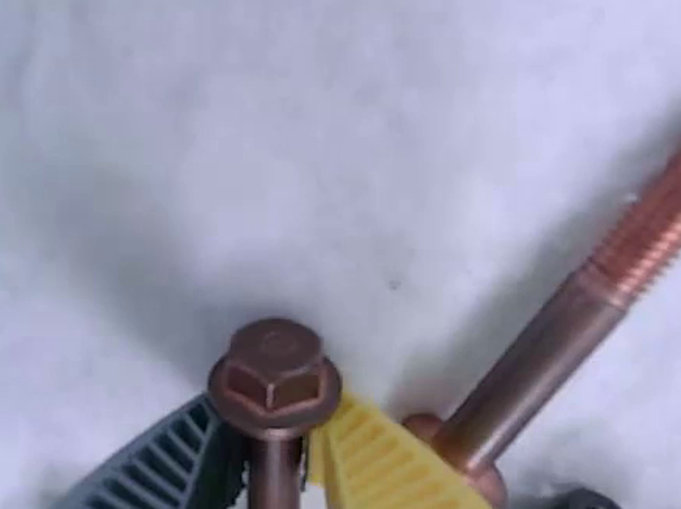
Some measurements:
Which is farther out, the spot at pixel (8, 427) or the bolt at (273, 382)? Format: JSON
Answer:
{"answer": "spot at pixel (8, 427)"}
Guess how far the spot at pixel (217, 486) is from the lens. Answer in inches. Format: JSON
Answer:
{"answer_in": 4.1}
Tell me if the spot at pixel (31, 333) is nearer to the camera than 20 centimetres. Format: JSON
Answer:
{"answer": true}
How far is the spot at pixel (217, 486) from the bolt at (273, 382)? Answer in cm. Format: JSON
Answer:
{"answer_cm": 2.0}
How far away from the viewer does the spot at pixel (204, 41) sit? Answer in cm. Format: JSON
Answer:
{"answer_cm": 9.6}
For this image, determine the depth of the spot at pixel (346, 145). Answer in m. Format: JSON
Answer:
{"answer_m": 0.102}
